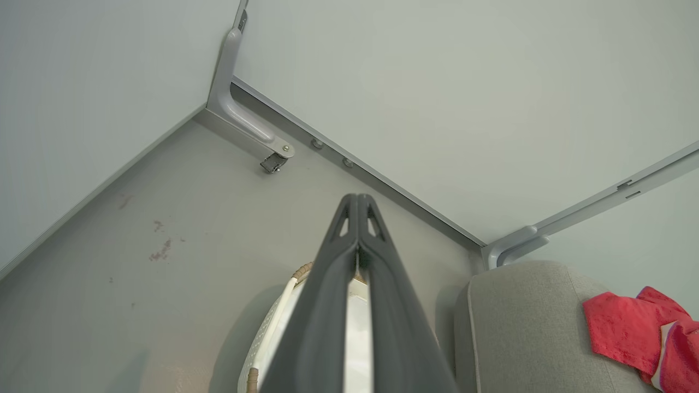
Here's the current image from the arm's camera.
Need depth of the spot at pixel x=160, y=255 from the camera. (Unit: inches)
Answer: 17.0 in from the camera.
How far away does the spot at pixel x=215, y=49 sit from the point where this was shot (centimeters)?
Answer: About 45.0 cm from the camera.
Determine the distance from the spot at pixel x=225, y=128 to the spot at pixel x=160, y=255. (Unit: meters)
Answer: Around 0.338 m, point to point.
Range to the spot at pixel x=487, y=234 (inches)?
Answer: Maybe 34.2 in.
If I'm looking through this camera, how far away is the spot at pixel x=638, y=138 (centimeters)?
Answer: Roughly 57.2 cm from the viewpoint.
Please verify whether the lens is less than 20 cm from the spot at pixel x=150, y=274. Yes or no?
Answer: no
